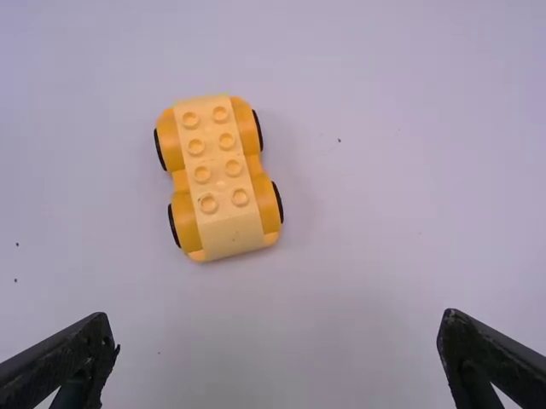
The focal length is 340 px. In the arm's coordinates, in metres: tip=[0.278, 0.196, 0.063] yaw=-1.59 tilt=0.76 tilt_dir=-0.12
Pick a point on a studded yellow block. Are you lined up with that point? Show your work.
Studded yellow block: at (226, 206)
Where the gripper would land, going straight down: (261, 321)
Offset right in the image ≈ -0.019 m
Offset up in the image ≈ 0.055 m
Image right, in the arm's axes = (cos(yaw), sin(yaw)) = (cos(-1.59), sin(-1.59)) = (-0.019, -1.000)
Image up, in the arm's axes = (-sin(yaw), cos(yaw)) = (1.000, -0.019)
Move = offset right · image right + offset up · image up = -0.019 · (-0.019, -1.000) + 0.055 · (1.000, -0.019) = (0.055, 0.018) m
Target = tip + move = (0.278, 0.196) + (0.055, 0.018) = (0.333, 0.214) m
Distance to move = √(0.055² + 0.018²) = 0.058 m
Lined up (within 0.02 m)? 0.058 ≥ 0.02, so no
